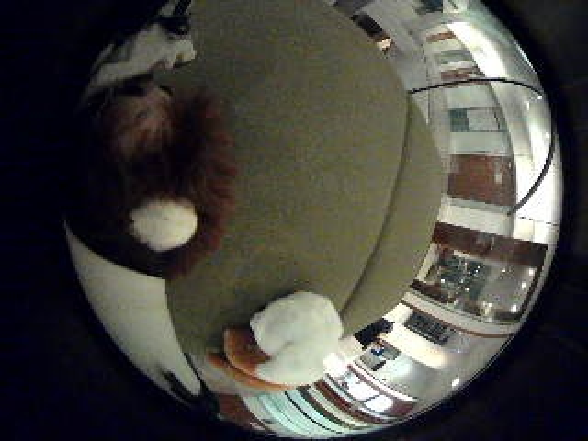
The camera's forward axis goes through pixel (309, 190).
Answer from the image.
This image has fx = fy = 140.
How far off is the surface at x=248, y=179 from the surface at x=327, y=228?

10.6cm

How far off is the surface at x=272, y=79 from the surface at x=408, y=87?

358.3cm

How far off is the surface at x=250, y=206 from the surface at x=372, y=114?

20.6cm

